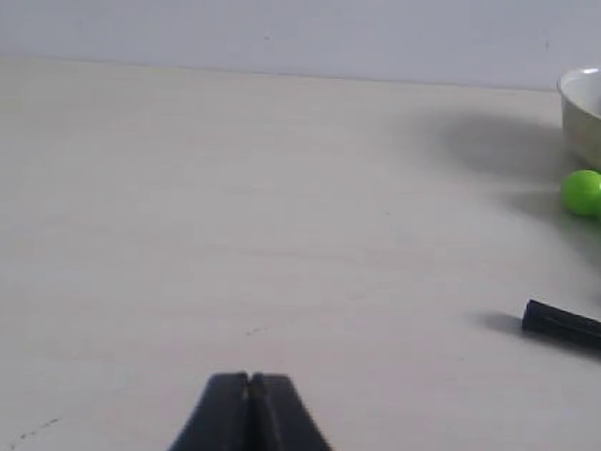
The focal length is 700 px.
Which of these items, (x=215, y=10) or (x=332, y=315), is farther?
(x=215, y=10)

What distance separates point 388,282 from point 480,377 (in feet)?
0.265

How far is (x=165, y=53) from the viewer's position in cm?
66.3

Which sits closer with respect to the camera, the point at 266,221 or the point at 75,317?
the point at 75,317

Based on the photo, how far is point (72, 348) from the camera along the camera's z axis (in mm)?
357

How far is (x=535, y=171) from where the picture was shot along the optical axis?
549mm

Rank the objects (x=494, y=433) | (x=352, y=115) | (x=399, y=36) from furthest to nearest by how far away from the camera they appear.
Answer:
(x=399, y=36), (x=352, y=115), (x=494, y=433)

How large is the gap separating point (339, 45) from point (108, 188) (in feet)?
0.922

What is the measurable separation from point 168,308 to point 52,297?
0.218 ft

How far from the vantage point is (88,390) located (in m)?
0.336

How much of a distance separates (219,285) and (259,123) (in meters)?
0.211

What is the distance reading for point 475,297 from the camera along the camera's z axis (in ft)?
1.375

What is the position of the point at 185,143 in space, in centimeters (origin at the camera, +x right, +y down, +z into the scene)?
(-9.0, -6.4, 54.6)

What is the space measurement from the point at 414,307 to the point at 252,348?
99 millimetres

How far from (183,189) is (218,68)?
8.62 inches

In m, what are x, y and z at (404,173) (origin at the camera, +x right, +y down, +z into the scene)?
(0.077, -0.038, 0.531)

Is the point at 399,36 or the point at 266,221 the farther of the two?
the point at 399,36

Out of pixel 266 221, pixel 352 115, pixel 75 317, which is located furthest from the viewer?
pixel 352 115

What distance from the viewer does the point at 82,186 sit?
483mm

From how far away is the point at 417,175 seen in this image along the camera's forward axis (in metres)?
0.531

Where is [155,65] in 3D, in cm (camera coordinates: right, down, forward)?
(-13.9, -15.3, 66.8)

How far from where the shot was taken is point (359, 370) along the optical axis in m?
0.362

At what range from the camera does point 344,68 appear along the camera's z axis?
672 millimetres
